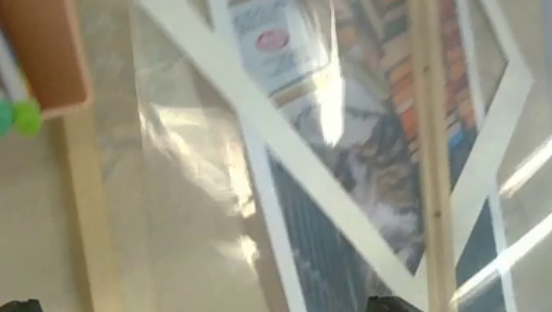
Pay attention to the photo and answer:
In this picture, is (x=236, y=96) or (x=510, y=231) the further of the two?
(x=510, y=231)

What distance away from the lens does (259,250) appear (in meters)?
0.411

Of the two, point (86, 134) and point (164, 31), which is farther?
point (164, 31)

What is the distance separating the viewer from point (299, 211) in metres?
0.438

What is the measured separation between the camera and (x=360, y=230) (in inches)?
19.08

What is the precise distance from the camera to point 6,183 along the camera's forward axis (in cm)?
29.6

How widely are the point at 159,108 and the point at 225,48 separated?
6.3cm

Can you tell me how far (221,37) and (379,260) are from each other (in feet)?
0.736

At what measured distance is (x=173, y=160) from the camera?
1.199ft

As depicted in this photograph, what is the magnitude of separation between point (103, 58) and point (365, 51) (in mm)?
224

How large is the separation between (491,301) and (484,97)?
203 millimetres

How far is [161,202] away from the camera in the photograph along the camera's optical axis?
358 mm

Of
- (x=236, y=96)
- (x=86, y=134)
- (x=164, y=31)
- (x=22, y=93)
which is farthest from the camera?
(x=236, y=96)

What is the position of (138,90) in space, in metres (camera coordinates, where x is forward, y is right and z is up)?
(0.349, -0.077, 0.036)

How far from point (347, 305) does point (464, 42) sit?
10.77 inches

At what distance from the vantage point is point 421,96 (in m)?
0.542

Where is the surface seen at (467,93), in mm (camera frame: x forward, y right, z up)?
(595, 176, 57)

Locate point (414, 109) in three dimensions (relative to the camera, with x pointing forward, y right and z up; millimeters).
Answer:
(535, 115, 38)

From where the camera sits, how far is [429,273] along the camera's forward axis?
55.0 cm

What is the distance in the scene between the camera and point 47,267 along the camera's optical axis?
1.013 feet

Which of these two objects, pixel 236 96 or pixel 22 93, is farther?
pixel 236 96

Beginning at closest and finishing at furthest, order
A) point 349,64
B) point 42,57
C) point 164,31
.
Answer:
point 42,57 < point 164,31 < point 349,64

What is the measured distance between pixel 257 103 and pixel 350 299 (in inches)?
6.78
